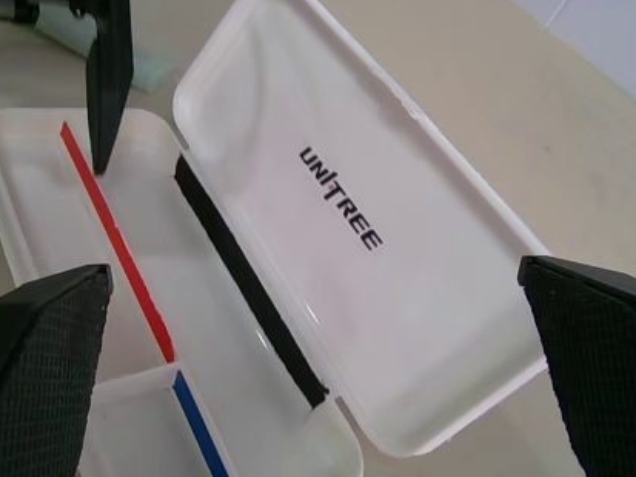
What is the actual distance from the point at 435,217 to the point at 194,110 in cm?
14.0

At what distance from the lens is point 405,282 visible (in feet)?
0.73

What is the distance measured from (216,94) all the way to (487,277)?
0.508 ft

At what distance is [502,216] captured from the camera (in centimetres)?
20.0

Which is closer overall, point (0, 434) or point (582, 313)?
point (0, 434)

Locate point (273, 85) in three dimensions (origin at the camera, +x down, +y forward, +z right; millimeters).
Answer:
(-67, 263, -20)

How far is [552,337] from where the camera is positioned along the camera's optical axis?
0.10 m

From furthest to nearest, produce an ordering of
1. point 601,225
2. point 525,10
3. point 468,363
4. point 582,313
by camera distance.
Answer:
point 525,10 → point 601,225 → point 468,363 → point 582,313

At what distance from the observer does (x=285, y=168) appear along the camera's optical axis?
25.9cm

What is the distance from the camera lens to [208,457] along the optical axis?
20.0cm

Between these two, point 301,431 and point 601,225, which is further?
point 601,225

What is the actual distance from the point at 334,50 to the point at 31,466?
0.671ft

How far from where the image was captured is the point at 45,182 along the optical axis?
0.833 feet

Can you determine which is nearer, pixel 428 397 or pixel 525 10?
pixel 428 397

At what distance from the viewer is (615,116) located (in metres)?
0.66

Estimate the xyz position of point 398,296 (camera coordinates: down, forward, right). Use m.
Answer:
(0.021, 0.226, 0.029)

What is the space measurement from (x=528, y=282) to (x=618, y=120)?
624 millimetres

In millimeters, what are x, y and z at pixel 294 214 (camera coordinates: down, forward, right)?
(-10, 256, -10)

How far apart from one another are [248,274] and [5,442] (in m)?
0.20

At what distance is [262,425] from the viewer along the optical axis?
0.720 feet

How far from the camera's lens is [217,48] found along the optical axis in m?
0.29

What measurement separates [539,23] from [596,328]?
803 mm

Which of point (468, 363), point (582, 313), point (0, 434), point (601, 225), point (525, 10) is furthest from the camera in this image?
point (525, 10)
